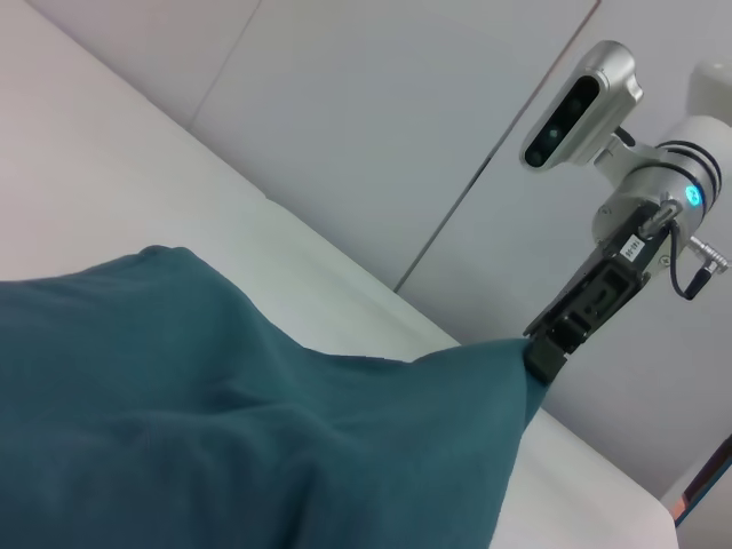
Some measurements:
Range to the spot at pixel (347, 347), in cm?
55 cm

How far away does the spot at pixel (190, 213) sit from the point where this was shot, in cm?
61 cm

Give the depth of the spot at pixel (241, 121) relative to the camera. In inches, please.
37 in

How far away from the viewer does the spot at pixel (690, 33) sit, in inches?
30 in

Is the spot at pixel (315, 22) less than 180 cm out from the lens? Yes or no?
yes

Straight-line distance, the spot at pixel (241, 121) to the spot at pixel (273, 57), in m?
0.09 m

